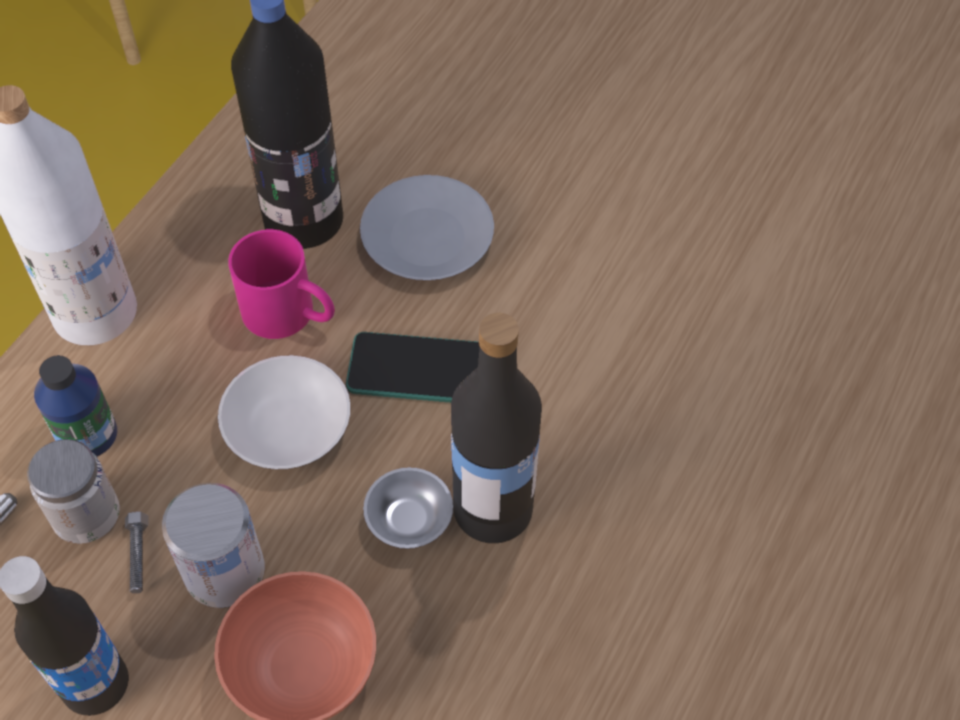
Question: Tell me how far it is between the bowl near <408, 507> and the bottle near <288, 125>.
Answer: It comes to 38 centimeters.

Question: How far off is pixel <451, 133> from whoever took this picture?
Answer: It's roughly 151 centimeters from the lens.

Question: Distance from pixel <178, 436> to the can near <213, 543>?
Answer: About 21 centimeters apart.

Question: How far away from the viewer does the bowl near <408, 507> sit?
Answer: Roughly 125 centimeters.

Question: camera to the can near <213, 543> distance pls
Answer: Somewhere near 111 centimeters.

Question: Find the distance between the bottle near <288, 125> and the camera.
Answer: The camera is 126 centimeters from the bottle near <288, 125>.

